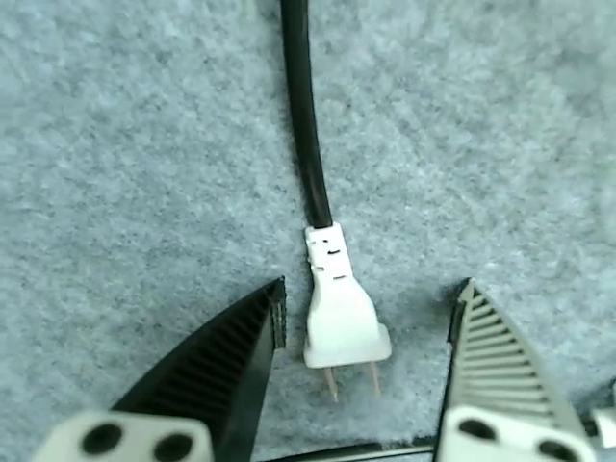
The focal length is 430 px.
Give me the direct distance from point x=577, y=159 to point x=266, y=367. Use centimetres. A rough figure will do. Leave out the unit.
10
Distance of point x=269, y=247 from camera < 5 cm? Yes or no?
no
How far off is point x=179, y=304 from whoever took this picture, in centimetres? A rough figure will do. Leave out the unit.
13
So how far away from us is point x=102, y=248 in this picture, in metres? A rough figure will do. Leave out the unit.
0.12
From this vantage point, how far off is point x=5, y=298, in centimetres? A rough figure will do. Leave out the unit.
13
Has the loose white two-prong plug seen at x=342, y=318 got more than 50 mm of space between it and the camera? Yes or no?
yes
